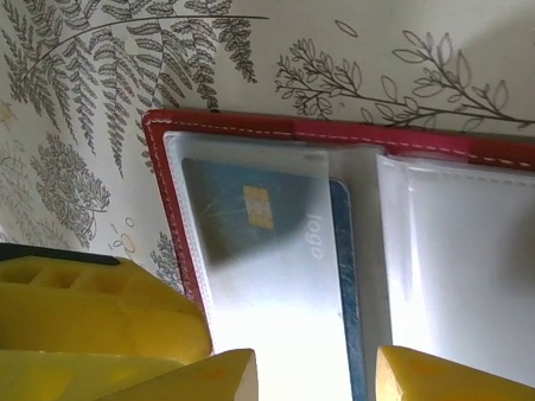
> how far in front of the tool tip is the blue credit card at (338, 192), along the approach
Answer in centimetres. Round it.
2
> In the wrist view, how should the gripper be shifted to sit in line with the blue credit card at (338, 192) (centimetres)? Round it. Count right and up as positive.
(+0, +3)
